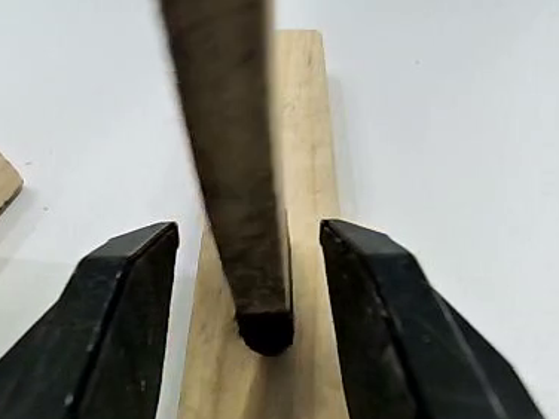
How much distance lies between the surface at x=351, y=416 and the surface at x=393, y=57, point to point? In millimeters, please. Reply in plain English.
The surface at x=351, y=416 and the surface at x=393, y=57 sit about 163 millimeters from each other.

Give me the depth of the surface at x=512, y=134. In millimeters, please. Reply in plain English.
Measured from the camera, the surface at x=512, y=134 is 164 millimeters away.

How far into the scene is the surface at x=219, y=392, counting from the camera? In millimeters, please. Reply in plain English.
Seen from the camera, the surface at x=219, y=392 lies at a depth of 102 millimeters.

